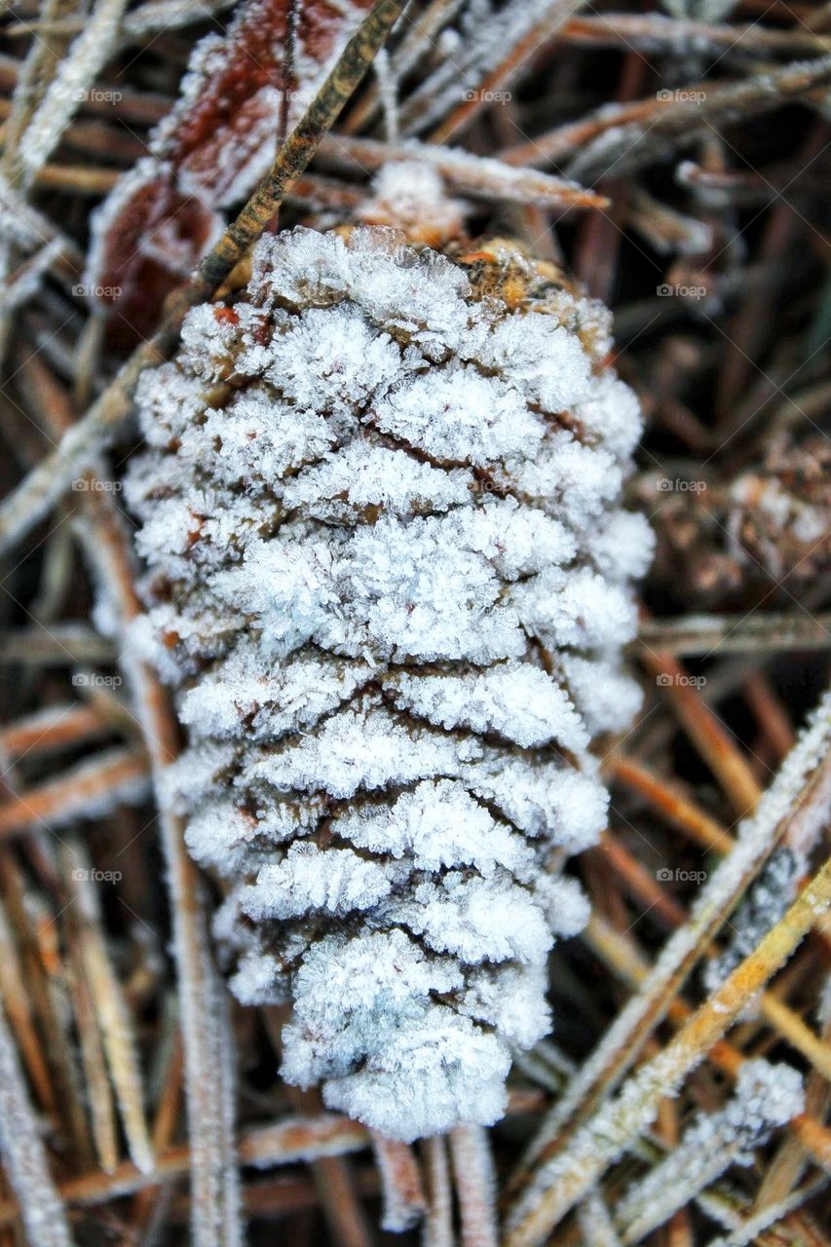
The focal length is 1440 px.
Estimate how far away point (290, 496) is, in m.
0.078
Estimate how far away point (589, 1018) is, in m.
0.097
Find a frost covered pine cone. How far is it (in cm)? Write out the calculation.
Pixel: (390, 645)
Edge pixels: (383, 234), (402, 1138)
Size in pixels = √((402 - 383)² + (1138 - 234)²) = 904 px
Physical size ≈ 4.9 cm
Distance = focal length × physical size / size in pixels = 1440 × 4.9 / 904 = 7.8 cm
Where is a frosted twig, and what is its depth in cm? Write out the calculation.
Pixel: (692, 930)
Edge pixels: (538, 1154), (830, 695)
Size in pixels = √((830 - 538)² + (1154 - 695)²) = 544 px
Physical size ≈ 3.4 cm
Distance = focal length × physical size / size in pixels = 1440 × 3.4 / 544 = 9.0 cm
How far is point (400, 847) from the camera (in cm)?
7.6
